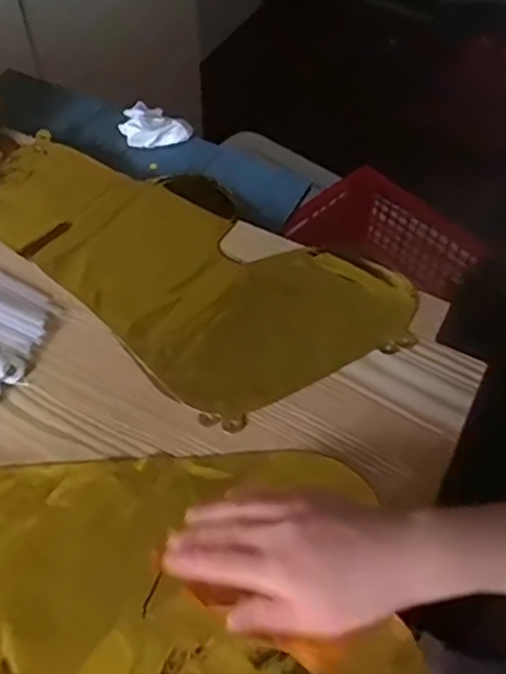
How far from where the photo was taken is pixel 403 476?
1.665 ft

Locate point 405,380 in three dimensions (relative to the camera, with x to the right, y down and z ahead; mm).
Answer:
(119, 33, 554)

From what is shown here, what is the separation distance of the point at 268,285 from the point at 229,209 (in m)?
0.130

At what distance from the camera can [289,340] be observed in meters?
0.552

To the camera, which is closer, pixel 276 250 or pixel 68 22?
pixel 276 250

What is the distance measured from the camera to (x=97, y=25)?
1.568m

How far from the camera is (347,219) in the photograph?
111.9 cm

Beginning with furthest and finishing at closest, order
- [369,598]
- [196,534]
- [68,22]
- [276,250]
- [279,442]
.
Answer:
[68,22] > [276,250] > [279,442] > [196,534] > [369,598]

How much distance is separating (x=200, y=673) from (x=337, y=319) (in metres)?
0.274

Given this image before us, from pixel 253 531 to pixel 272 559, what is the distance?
0.071ft

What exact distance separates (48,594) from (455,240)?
0.798 m

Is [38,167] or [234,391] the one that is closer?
[234,391]

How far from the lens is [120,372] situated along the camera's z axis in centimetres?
54.5

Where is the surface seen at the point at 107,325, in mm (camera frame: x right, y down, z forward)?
(-122, -10, 568)

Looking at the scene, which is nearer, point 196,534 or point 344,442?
point 196,534

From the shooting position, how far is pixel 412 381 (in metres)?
0.554

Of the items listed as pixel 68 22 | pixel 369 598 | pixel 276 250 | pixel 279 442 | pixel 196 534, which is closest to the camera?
pixel 369 598

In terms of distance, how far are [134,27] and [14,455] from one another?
4.540 ft

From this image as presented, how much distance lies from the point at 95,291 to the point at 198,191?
158mm

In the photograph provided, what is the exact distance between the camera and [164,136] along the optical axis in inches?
27.56

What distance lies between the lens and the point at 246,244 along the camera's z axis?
0.618m

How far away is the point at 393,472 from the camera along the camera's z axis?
0.509 metres

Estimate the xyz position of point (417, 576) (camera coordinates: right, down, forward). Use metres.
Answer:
(0.092, 0.133, 0.405)
